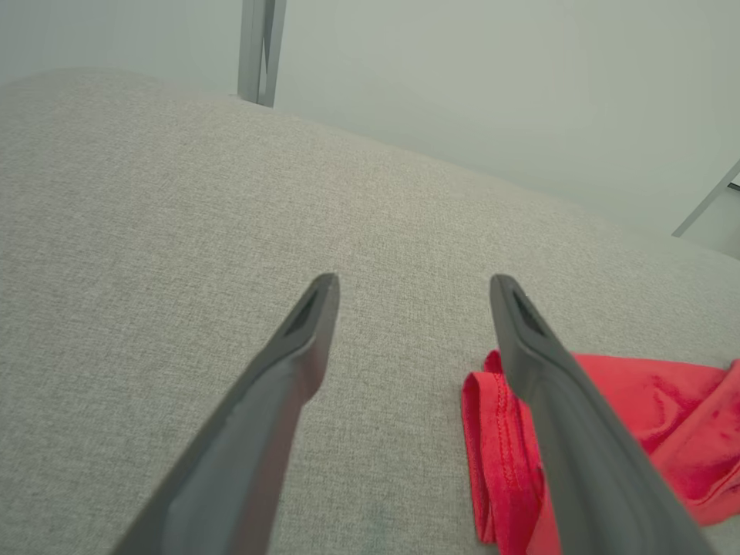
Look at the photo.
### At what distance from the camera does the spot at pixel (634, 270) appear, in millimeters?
348 millimeters

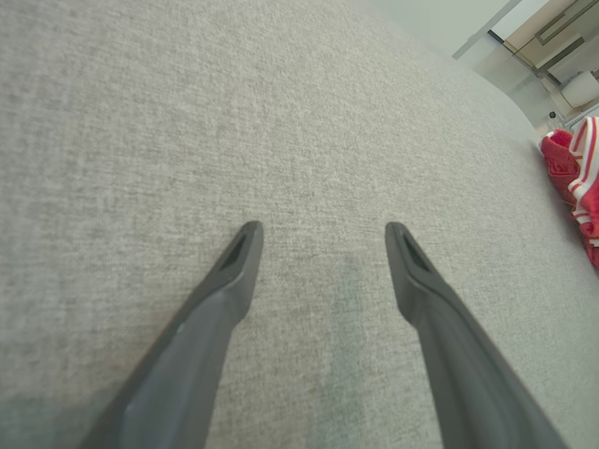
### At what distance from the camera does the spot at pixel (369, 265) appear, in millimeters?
117 millimeters

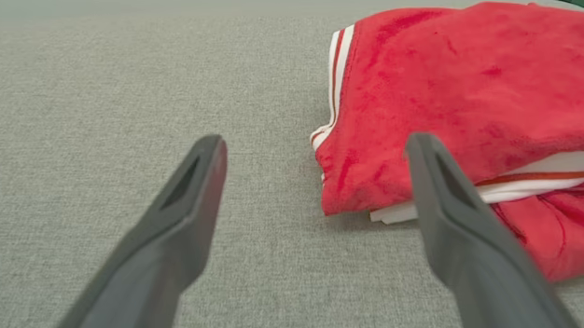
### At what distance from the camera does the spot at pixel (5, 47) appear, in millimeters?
372 millimeters

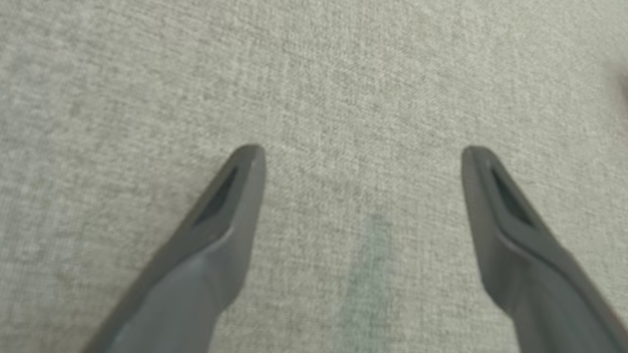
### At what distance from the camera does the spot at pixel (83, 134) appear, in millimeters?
93 millimeters

